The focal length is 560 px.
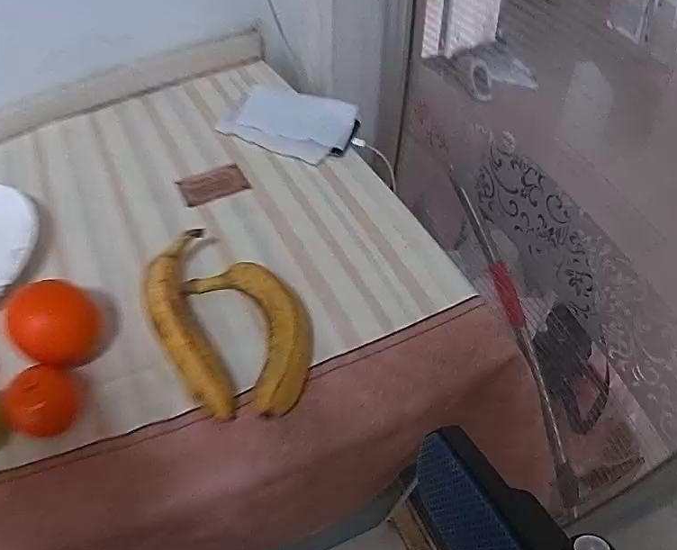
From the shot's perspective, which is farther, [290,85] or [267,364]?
[290,85]

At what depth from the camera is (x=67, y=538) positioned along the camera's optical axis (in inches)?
13.94

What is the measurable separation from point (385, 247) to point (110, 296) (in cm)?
27.8

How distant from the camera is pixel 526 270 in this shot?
0.672m

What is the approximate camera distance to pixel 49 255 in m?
0.529

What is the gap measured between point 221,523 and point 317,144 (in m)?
0.427

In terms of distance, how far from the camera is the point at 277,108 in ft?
2.205

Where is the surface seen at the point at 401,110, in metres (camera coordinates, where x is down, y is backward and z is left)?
(-0.233, -0.777, -0.098)

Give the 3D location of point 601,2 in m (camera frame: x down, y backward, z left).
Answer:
(-0.236, -0.422, -0.256)

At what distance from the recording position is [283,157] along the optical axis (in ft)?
2.111

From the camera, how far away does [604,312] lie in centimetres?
56.4

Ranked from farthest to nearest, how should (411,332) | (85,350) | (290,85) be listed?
(290,85) > (411,332) > (85,350)

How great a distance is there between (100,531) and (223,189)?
383mm

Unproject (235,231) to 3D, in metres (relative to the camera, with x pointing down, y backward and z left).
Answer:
(-0.045, -0.566, 0.106)

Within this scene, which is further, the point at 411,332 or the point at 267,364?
the point at 411,332

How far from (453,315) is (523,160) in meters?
0.216

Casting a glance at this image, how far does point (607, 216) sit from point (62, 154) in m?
0.643

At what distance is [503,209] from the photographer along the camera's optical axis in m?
0.672

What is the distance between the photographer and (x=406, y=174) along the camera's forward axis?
0.848 m

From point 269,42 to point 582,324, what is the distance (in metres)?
0.575

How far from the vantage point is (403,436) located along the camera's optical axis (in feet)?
1.575

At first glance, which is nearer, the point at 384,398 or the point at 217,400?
the point at 217,400

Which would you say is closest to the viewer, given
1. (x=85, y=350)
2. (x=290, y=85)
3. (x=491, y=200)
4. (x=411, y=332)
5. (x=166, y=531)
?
(x=166, y=531)
